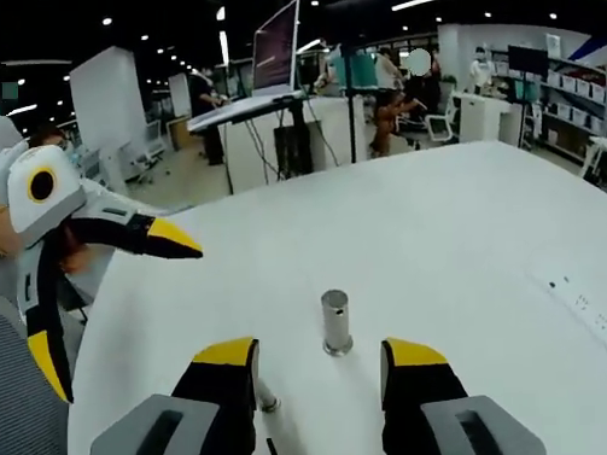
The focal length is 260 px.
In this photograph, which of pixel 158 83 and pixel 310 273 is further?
pixel 158 83

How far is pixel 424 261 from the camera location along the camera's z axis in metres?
0.282

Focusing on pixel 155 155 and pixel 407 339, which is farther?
pixel 155 155

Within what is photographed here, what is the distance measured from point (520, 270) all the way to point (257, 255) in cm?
34.9

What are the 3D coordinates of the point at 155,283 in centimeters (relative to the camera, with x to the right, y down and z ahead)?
(-21.0, 7.8, 31.2)

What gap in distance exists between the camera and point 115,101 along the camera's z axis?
257.1cm

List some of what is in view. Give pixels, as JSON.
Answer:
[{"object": "white power strip", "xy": [605, 320]}]

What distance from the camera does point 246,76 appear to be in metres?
4.019

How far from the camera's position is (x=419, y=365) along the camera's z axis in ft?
0.250

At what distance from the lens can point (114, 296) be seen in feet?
0.964

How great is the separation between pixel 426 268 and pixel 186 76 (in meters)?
5.304

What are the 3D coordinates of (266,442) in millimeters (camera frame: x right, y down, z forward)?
(-28, 159, 139)

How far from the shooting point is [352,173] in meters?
0.534

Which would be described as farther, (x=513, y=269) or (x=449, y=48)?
(x=449, y=48)

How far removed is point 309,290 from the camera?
27.4cm

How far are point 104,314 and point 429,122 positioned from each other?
8.229 feet

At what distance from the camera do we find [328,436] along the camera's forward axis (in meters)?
0.140

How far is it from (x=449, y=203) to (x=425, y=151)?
0.298 metres
